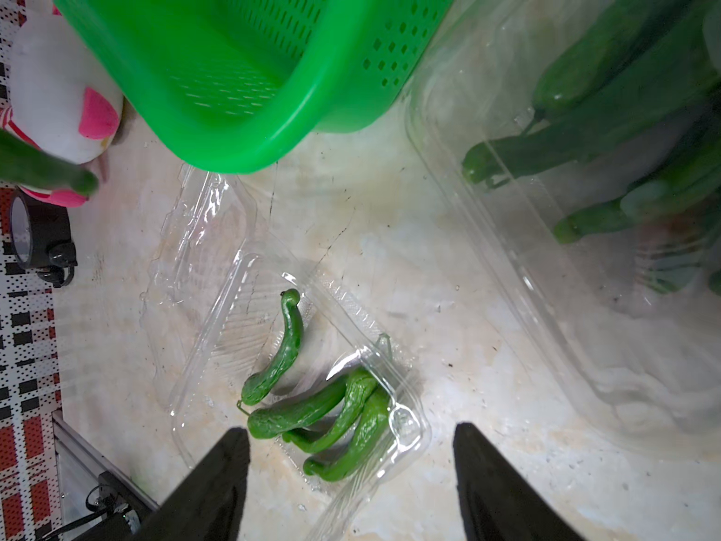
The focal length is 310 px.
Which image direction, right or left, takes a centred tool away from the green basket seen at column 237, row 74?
right

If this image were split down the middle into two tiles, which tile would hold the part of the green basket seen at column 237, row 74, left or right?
left

